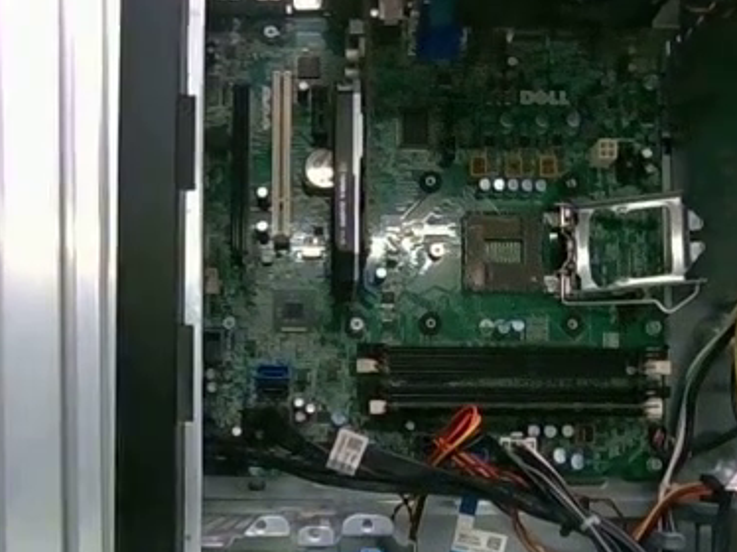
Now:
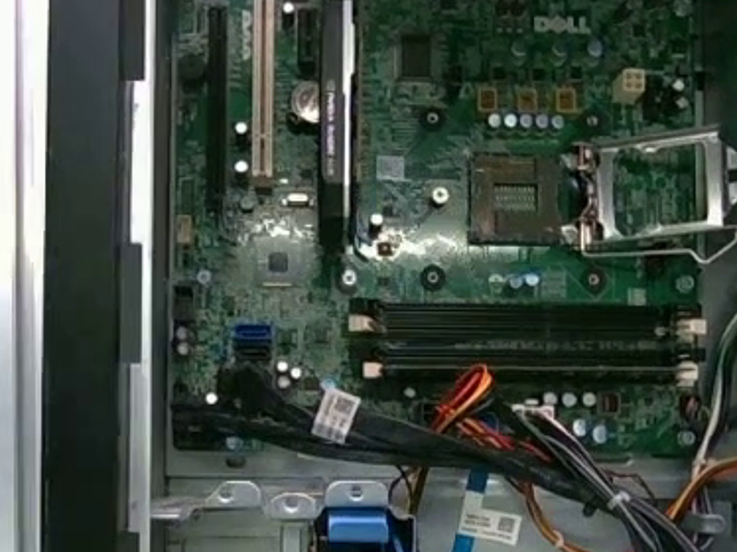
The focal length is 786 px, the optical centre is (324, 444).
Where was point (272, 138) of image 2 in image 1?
[290, 201]
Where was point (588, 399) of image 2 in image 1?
[567, 430]
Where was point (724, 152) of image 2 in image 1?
[685, 215]
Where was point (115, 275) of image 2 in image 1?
[173, 351]
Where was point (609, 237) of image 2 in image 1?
[586, 288]
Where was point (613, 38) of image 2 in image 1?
[590, 109]
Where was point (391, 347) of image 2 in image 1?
[393, 385]
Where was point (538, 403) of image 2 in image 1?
[523, 435]
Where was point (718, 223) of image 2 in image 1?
[680, 278]
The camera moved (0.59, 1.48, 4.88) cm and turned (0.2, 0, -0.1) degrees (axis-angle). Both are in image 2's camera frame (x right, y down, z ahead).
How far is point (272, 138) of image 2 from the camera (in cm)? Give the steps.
In image 1: (290, 201)
Lens distortion: small
With the camera's turn undone = (290, 201) rotated by (-0.2, 0, 0.1) degrees = (290, 204)
Parallax in y = 204 - 138 = 66 px
Pixels from centre = 204 - 444 = -240 px
Depth = (focal length * move down - pixels from centre * move ahead) / parallax = (786 * 1.48 - (-240) * 4.88) / 66 = (1163.28 - (-1171.2)) / 66 = 2334.48 / 66 = 35.4 cm
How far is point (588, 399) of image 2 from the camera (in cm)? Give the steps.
In image 1: (567, 430)
Lens distortion: small
With the camera's turn undone = (567, 430) rotated by (-0.2, 0, 0.1) degrees = (567, 433)
Parallax in y = 433 - 399 = 34 px
Pixels from centre = 433 - 444 = -11 px
Depth = (focal length * move down - pixels from centre * move ahead) / parallax = (786 * 1.48 - (-11) * 4.88) / 34 = (1163.28 - (-53.68)) / 34 = 1216.96 / 34 = 35.8 cm
